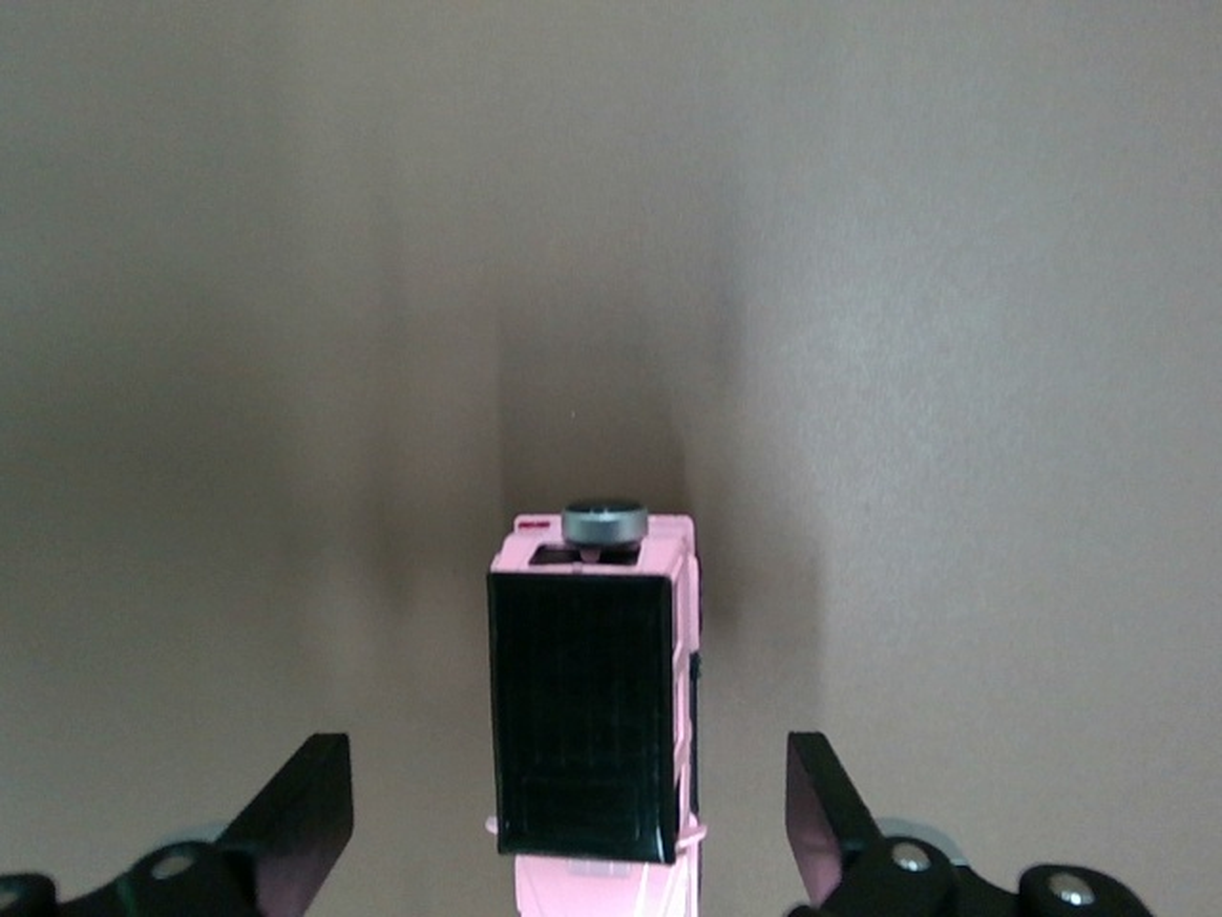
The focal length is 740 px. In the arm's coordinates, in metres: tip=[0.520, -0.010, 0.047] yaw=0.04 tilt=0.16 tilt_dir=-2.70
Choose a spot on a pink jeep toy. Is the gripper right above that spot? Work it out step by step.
Pink jeep toy: pixel (596, 717)
Spot straight below the gripper: (573, 739)
Offset right in the image ≈ 0.005 m
Offset up in the image ≈ 0.006 m
Image right, in the arm's axes = (cos(yaw), sin(yaw)) = (cos(0.04), sin(0.04)) = (0.999, 0.040)
Image up, in the arm's axes = (-sin(yaw), cos(yaw)) = (-0.040, 0.999)
Move = offset right × image right + offset up × image up = 0.005 × (0.999, 0.040) + 0.006 × (-0.040, 0.999) = (0.005, 0.006) m
Target = tip + move = (0.520, -0.010) + (0.005, 0.006) = (0.525, -0.004) m
Distance to move = √(0.005² + 0.006²) = 0.008 m
Lined up (within 0.02 m)? 0.008 < 0.02, so yes
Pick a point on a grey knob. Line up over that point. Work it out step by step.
Grey knob: pixel (608, 522)
Spot straight below the gripper: (573, 739)
Offset right in the image ≈ 0.006 m
Offset up in the image ≈ 0.047 m
Image right, in the arm's axes = (cos(yaw), sin(yaw)) = (cos(0.04), sin(0.04)) = (0.999, 0.040)
Image up, in the arm's axes = (-sin(yaw), cos(yaw)) = (-0.040, 0.999)
Move = offset right × image right + offset up × image up = 0.006 × (0.999, 0.040) + 0.047 × (-0.040, 0.999) = (0.004, 0.047) m
Target = tip + move = (0.520, -0.010) + (0.004, 0.047) = (0.524, 0.037) m
Distance to move = √(0.004² + 0.047²) = 0.047 m
Already lined up (within 0.02 m)? 0.047 ≥ 0.02, so no
